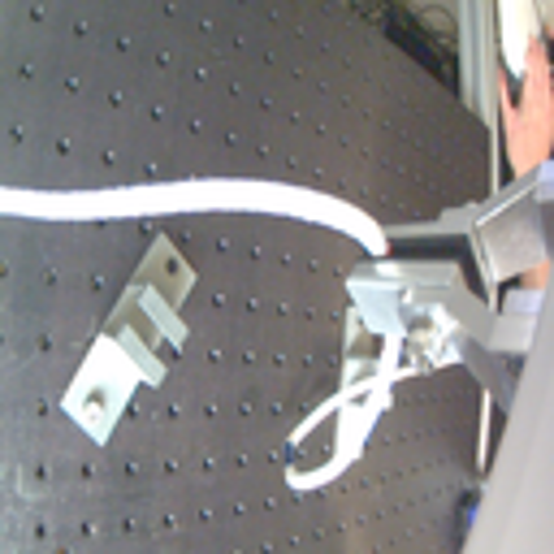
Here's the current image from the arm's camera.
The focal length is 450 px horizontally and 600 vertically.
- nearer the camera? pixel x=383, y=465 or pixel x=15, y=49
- pixel x=15, y=49
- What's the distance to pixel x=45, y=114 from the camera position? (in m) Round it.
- 0.21 meters
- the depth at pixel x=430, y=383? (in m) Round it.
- 0.41 meters
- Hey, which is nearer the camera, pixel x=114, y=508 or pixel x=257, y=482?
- pixel x=114, y=508
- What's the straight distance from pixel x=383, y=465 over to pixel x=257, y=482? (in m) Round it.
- 0.13 meters
